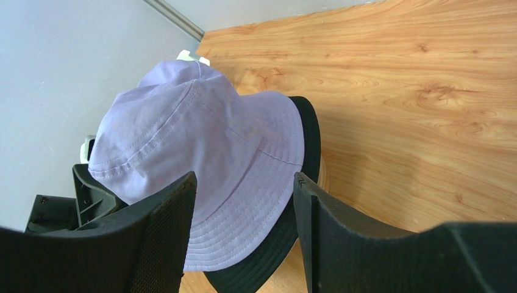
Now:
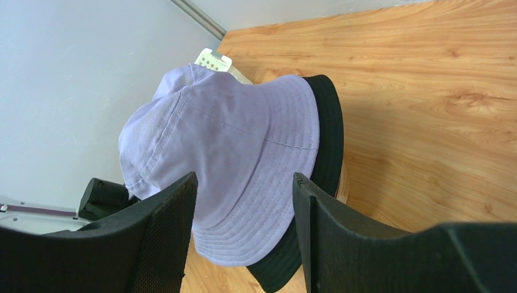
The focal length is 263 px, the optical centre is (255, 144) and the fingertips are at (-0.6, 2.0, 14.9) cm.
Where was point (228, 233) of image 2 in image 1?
[201, 237]
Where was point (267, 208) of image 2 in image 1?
[249, 215]
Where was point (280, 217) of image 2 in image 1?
[260, 226]
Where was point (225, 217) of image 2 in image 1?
[204, 220]
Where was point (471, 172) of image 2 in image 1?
[442, 163]
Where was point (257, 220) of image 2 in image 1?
[237, 226]
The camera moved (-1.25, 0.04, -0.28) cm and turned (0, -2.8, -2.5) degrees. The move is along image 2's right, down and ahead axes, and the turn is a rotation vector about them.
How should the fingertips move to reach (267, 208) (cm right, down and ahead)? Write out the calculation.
Same point in image 1: (249, 215)
Lens distortion: small
Corrected for the turn = (249, 215) rotated by (0, 2.8, 2.5) degrees = (259, 215)
Parallax in x = 259 - 267 = -8 px, too small to triangulate
Estimated depth ≈ 23.7 cm
Right of the camera = (x - centre x) · depth / focal length = (267 - 255) · 23.7 / 263 = 1.1 cm
Down from the camera = (y - centre y) · depth / focal length = (208 - 144) · 23.7 / 263 = 5.8 cm
Offset = (right, down, depth) - fingertips = (1.1, 5.8, 23.7) - (-0.6, 2.0, 14.9) = (1.7, 3.8, 8.8) cm
If I closed now, would that point be between the fingertips? no
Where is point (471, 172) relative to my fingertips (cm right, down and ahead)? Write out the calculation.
Same point in image 1: (442, 163)
Lens distortion: small
Corrected for the turn = (442, 163) rotated by (0, 2.8, 2.5) degrees = (461, 172)
Parallax in x = 461 - 471 = -10 px
Pixels from centre = 461 - 255 = 206 px
Depth = (focal length · move right - pixels from centre · move ahead) / parallax = (263 · (-1.25) - 206 · (-0.28)) / (-10) = (-328.75 - (-57.68)) / (-10) = -271.07 / (-10) = 27.1 cm
Right of the camera ≈ 22.5 cm
Down from the camera ≈ 2.9 cm
Offset = (right, down, depth) - fingertips = (22.5, 2.9, 27.1) - (-0.6, 2.0, 14.9) = (23.1, 0.9, 12.2) cm
If I closed now, would that point be between the fingertips? no
